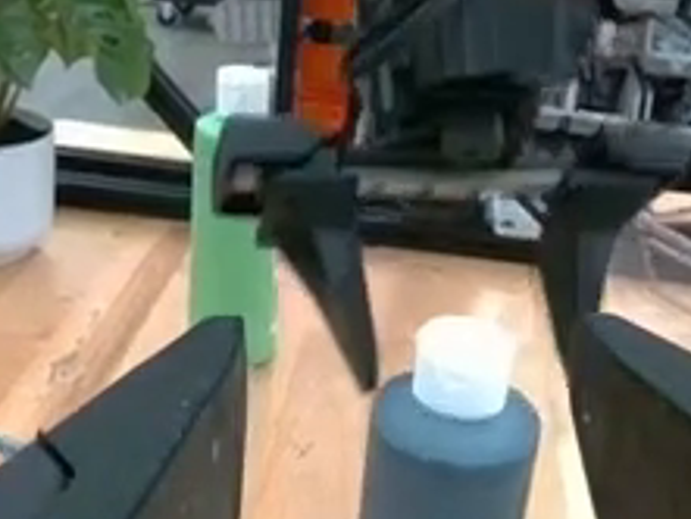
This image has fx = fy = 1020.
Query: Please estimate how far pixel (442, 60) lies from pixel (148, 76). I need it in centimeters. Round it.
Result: 33 cm
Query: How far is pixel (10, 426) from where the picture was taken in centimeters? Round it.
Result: 50 cm
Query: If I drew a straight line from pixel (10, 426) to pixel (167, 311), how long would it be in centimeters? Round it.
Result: 14 cm
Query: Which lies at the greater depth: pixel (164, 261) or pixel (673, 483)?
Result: Pixel (164, 261)
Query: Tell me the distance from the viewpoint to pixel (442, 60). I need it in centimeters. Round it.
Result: 35 cm
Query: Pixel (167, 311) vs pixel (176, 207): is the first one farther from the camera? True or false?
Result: False
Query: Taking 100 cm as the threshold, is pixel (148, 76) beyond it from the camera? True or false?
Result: False
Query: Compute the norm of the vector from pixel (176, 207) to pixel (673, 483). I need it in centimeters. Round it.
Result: 68 cm
